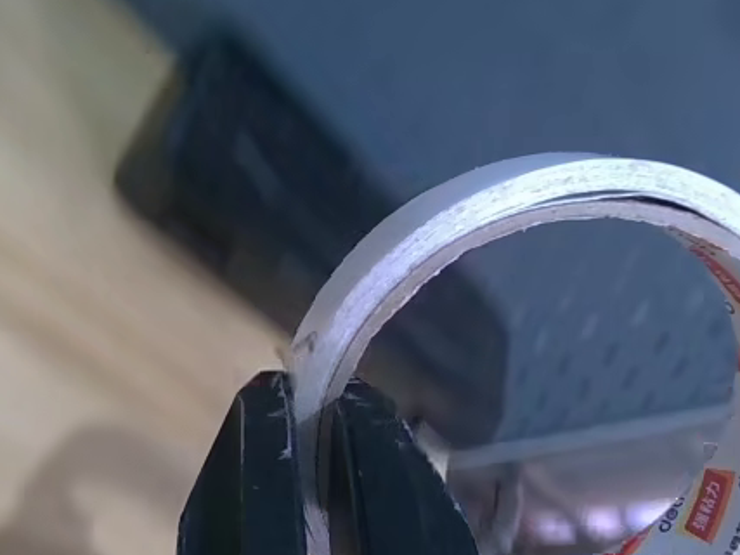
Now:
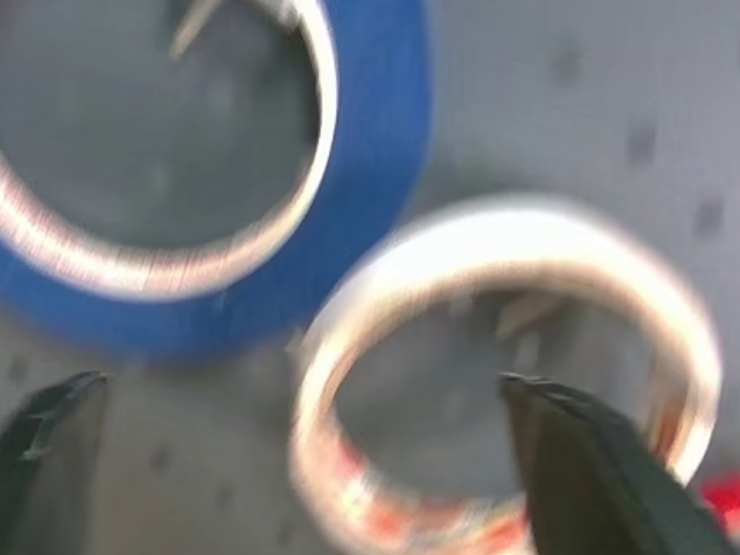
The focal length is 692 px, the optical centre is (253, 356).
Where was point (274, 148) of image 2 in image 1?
out of view
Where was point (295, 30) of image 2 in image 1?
out of view
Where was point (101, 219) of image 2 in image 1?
out of view
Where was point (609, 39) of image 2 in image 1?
out of view
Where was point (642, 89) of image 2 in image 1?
out of view
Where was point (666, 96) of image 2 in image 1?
out of view
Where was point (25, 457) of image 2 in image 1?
on the gripper
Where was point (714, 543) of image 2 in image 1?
on the gripper
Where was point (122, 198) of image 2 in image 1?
out of view
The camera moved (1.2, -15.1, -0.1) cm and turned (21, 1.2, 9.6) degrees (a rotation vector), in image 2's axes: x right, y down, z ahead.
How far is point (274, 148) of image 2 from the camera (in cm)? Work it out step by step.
Same point in image 1: out of view, so can't triangulate
Estimated depth ≈ 13.8 cm
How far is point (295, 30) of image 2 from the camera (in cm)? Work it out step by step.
Same point in image 1: out of view, so can't triangulate
Estimated depth ≈ 12.5 cm
